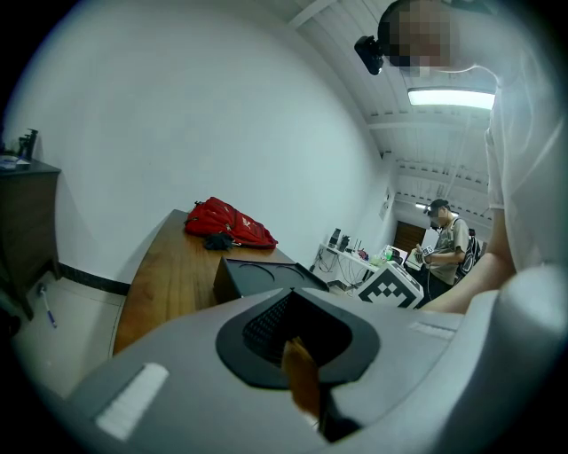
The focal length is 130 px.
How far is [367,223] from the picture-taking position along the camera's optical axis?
2.192 metres

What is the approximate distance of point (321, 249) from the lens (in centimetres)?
166.1

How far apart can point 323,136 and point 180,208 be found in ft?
4.522

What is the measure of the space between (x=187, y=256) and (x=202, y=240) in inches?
6.14

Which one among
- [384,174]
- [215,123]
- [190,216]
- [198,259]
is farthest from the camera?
[384,174]

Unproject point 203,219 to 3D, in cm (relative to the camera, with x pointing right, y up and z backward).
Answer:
(-34.7, 2.9, -52.0)

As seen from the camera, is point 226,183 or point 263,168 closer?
point 226,183

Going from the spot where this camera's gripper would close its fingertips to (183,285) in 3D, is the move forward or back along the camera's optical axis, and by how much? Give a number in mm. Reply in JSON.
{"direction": "forward", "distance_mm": 121}

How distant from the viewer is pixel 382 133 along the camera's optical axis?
1781 mm

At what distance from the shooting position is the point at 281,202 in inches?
43.97

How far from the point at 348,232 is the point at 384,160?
172.5 centimetres

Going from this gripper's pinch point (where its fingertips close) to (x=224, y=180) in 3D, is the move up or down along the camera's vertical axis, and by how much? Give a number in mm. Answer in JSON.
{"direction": "up", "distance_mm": 353}

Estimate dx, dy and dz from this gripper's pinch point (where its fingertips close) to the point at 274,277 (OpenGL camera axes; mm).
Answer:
(-32, -64, -188)

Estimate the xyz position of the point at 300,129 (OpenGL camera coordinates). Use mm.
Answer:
(131, 834, -1005)

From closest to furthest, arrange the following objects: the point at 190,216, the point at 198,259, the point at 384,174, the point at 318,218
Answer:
the point at 198,259, the point at 190,216, the point at 318,218, the point at 384,174

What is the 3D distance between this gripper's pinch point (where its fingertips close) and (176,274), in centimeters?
29.6

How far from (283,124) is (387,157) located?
2488mm

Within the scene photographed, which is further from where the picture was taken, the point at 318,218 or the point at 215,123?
the point at 318,218

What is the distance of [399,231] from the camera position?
481.0 centimetres

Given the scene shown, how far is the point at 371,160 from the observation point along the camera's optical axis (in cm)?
194.1

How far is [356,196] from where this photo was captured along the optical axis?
188.0 cm

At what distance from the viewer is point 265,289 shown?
0.768 ft

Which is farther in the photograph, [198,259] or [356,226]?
[356,226]

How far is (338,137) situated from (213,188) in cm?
141.7

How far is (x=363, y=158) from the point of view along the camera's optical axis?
1.749m

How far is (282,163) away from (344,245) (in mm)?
1165

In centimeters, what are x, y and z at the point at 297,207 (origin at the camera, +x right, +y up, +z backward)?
(11.7, 17.4, -124.3)
